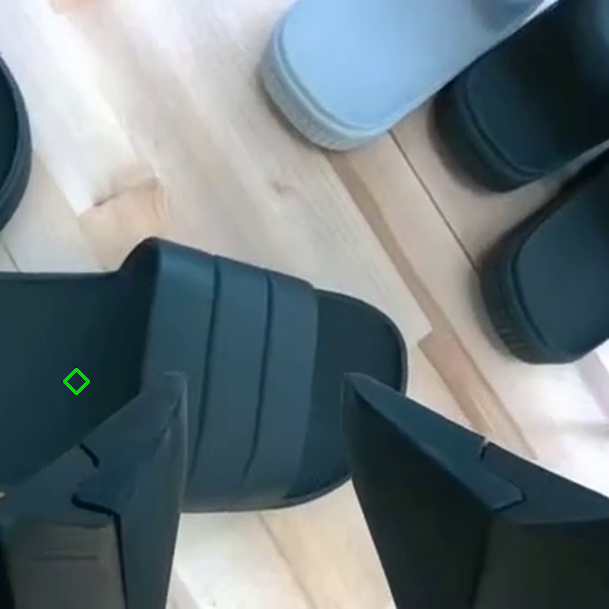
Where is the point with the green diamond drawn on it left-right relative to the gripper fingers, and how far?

Approximately 71mm to the left.

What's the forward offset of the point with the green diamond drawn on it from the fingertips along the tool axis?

Still 101mm.

